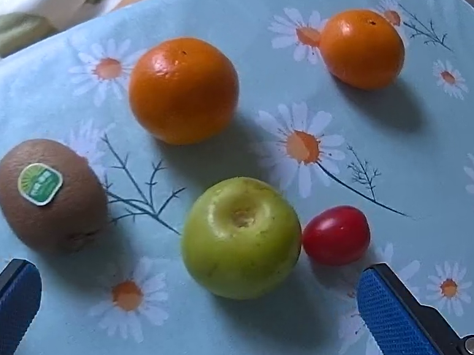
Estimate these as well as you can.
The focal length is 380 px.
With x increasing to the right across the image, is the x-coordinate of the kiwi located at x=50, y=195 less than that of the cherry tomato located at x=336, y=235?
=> yes
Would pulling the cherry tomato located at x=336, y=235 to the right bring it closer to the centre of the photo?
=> no
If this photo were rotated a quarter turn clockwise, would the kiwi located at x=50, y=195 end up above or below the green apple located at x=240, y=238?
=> above
